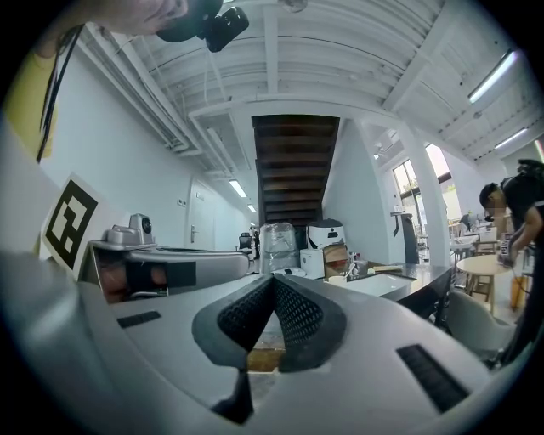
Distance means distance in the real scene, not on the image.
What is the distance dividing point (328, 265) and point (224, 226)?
3.15 m

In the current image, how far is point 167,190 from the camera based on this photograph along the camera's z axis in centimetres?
162.5

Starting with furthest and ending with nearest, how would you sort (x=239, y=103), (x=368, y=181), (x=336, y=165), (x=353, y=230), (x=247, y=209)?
(x=247, y=209)
(x=336, y=165)
(x=353, y=230)
(x=368, y=181)
(x=239, y=103)

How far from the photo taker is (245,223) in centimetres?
554.6

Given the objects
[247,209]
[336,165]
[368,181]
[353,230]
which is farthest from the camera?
[247,209]

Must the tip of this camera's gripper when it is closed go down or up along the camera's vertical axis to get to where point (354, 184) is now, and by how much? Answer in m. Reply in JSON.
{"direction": "up", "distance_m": 0.481}

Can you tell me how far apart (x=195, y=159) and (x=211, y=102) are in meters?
1.33

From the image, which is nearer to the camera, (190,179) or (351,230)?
(351,230)

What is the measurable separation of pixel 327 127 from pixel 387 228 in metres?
1.61

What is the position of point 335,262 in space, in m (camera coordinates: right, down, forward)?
(0.760, 0.597, 1.447)

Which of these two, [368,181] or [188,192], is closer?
[368,181]

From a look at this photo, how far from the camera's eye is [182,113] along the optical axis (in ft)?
3.97

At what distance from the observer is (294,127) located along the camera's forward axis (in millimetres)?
1673

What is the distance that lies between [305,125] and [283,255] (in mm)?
1948

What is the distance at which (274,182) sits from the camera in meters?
2.45

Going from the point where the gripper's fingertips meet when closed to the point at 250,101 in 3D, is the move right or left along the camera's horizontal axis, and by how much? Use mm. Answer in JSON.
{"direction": "left", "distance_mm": 264}

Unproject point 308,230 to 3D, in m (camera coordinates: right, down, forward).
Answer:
(0.575, 0.261, 2.052)

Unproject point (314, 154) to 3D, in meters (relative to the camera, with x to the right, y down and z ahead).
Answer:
(0.691, -1.043, 2.037)

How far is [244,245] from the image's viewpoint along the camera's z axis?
15.822 feet

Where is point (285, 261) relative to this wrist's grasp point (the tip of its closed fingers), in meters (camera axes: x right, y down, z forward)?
(0.174, 0.635, 1.723)

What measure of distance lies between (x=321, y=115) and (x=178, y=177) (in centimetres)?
242.7

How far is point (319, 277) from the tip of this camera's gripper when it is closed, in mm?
1580

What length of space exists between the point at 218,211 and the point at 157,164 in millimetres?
2095

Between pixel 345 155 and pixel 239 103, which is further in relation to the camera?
pixel 345 155

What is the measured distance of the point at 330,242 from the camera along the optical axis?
1.75 meters

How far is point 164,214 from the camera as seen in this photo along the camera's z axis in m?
1.58

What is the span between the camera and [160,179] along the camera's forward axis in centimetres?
147.6
